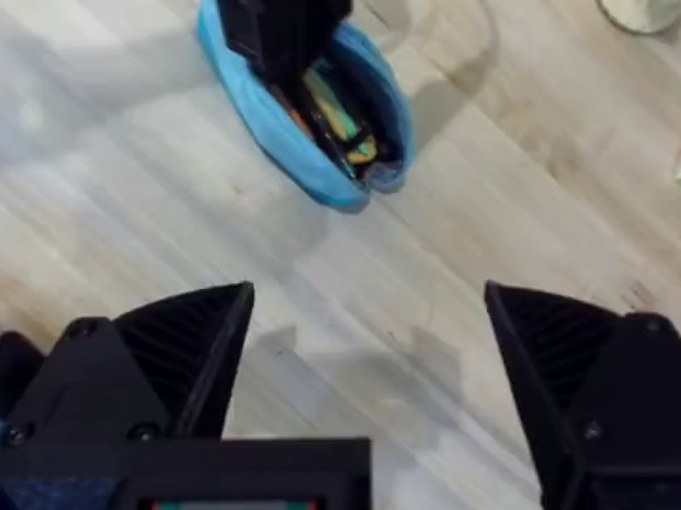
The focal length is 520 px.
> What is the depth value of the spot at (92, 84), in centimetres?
44.5 cm
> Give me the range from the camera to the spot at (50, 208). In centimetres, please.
43.0 cm
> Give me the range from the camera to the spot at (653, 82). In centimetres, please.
51.5 cm
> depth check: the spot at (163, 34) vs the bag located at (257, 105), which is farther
the spot at (163, 34)
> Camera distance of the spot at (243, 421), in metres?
0.433 m
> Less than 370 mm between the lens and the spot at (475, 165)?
nope
